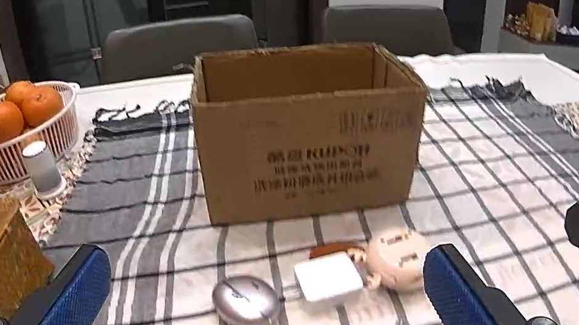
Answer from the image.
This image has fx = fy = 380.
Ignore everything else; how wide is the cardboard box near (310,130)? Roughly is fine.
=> Probably around 0.22 m.
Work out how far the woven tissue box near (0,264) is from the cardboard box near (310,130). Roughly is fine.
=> They're about 0.31 m apart.
